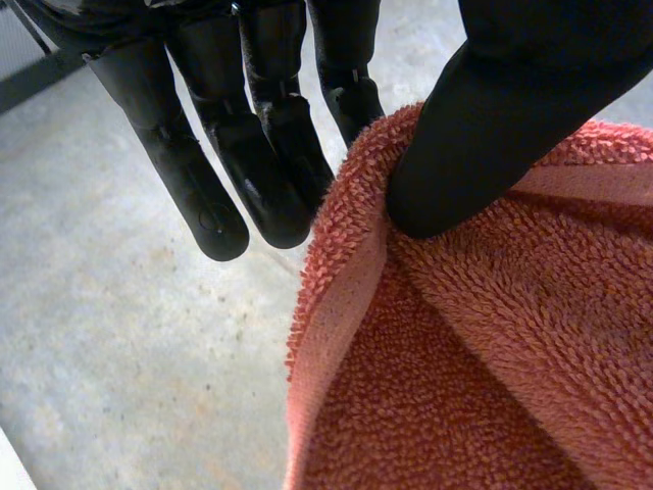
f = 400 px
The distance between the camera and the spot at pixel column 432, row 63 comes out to 1131 millimeters.
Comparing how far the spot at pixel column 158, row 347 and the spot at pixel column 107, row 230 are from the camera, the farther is the spot at pixel column 107, row 230.
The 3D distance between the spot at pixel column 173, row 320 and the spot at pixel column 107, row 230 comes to 296 millimeters.
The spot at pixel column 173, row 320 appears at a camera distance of 787 millimeters.
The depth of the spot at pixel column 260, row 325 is 768 millimeters.
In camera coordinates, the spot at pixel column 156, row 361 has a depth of 747 millimeters.
